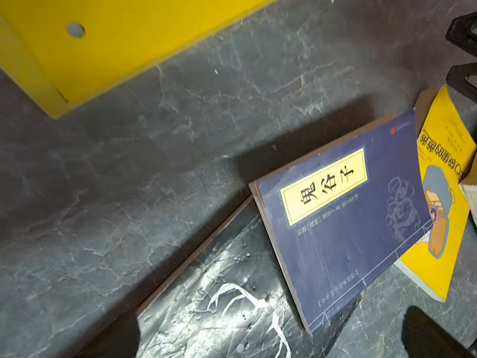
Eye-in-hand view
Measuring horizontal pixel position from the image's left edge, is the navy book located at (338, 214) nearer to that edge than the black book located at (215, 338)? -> no
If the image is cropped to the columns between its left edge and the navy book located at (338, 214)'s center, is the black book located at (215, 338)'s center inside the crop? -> yes
